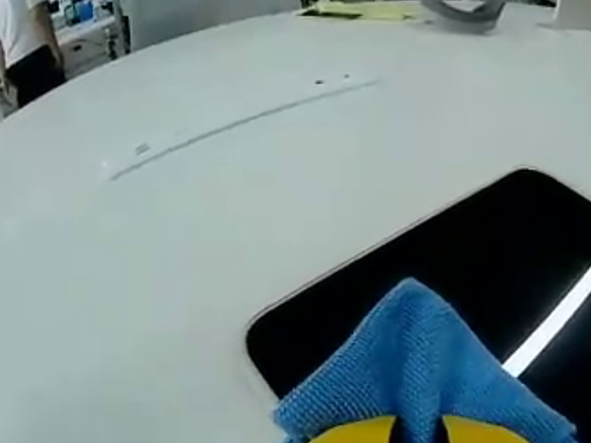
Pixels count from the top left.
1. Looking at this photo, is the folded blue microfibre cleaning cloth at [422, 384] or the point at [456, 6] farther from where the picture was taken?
the point at [456, 6]
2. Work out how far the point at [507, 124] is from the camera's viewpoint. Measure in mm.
295 mm
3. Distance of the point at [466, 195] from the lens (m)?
0.21 m
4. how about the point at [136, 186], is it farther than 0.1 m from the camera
yes
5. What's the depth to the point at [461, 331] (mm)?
124 mm
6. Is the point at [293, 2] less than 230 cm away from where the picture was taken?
yes
